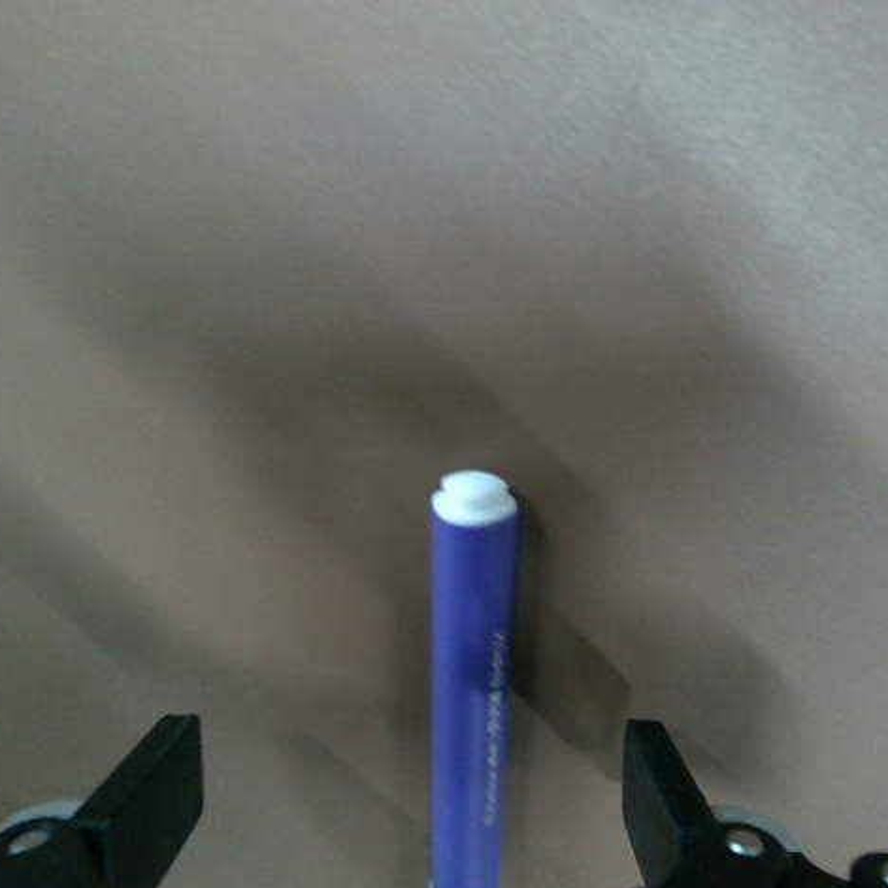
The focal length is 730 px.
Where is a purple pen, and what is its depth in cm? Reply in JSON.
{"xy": [474, 519], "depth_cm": 12.8}
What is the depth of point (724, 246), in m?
0.117
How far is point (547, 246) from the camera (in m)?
0.121
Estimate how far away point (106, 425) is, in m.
0.146
